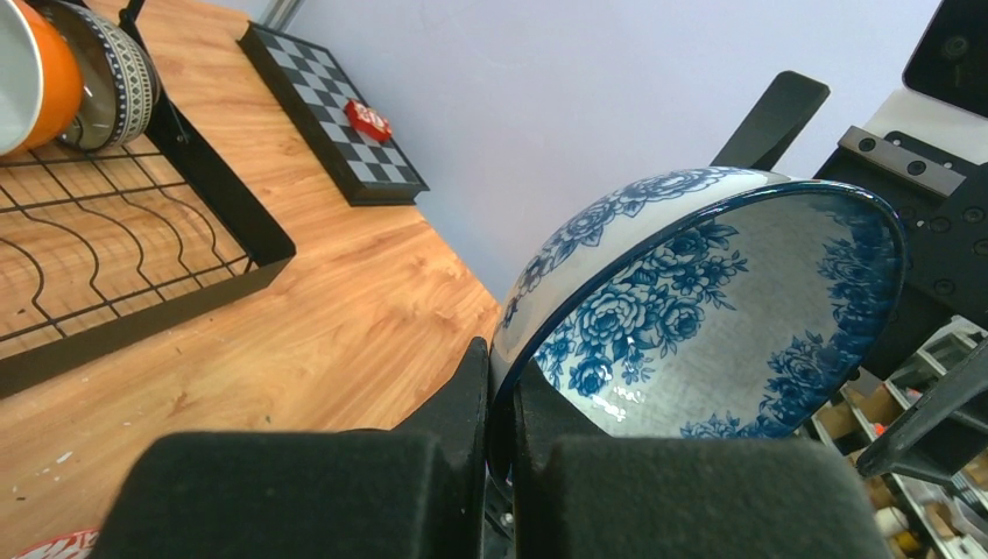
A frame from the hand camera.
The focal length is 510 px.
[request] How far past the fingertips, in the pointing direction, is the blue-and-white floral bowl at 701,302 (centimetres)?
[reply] 2.0 centimetres
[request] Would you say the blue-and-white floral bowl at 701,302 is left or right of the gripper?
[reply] right
